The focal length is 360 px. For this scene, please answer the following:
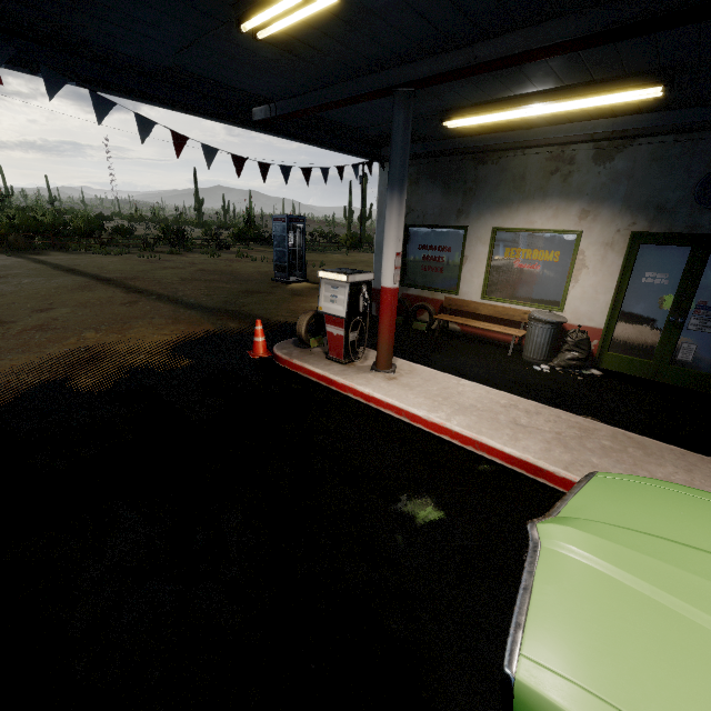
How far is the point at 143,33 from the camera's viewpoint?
389cm

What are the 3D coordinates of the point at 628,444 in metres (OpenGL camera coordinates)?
(3.13, -1.03, -4.09)

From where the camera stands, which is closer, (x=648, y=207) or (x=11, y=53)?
(x=11, y=53)

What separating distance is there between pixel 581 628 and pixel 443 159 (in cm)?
878

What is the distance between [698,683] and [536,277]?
23.9 ft

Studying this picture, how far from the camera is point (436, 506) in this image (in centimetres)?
340

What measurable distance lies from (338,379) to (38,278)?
44.2 feet

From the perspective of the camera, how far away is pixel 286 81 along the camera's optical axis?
5.02 meters

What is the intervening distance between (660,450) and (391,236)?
13.8 ft

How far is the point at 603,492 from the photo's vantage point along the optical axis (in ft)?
7.59

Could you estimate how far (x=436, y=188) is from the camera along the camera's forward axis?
841 cm

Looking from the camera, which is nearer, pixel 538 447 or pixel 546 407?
pixel 538 447

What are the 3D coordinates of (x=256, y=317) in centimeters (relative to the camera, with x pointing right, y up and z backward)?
(-268, 103, -958)

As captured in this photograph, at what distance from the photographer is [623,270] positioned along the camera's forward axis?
6.44 metres

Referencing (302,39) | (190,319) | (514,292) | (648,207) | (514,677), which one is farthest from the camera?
(190,319)

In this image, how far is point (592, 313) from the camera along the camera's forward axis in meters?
6.89

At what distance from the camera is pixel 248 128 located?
6.41m

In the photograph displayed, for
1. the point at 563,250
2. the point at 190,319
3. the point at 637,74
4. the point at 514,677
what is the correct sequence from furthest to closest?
the point at 190,319 > the point at 563,250 > the point at 637,74 > the point at 514,677

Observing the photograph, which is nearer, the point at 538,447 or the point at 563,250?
the point at 538,447

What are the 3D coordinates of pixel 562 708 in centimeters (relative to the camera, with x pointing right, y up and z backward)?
(73, -124, -125)

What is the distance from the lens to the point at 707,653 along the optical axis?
4.43ft

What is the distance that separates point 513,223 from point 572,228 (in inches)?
43.9

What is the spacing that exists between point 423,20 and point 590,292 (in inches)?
218
